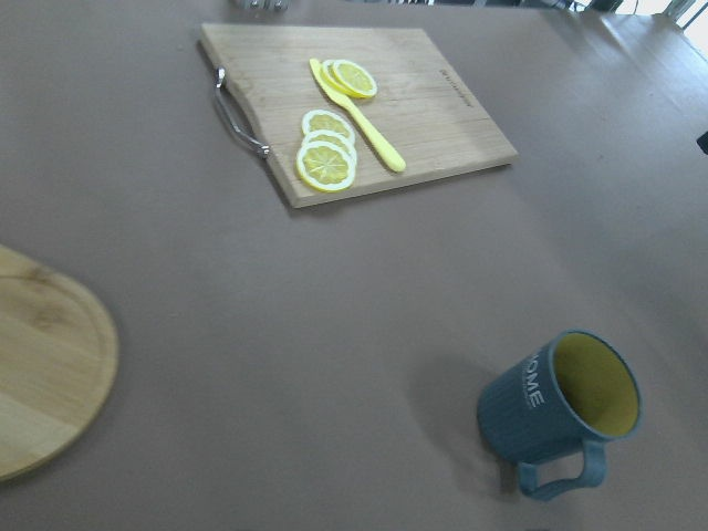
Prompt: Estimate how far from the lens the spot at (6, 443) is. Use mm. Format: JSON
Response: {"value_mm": 285}

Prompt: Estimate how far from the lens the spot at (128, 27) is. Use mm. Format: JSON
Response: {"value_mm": 520}

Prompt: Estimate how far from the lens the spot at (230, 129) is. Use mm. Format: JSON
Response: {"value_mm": 499}

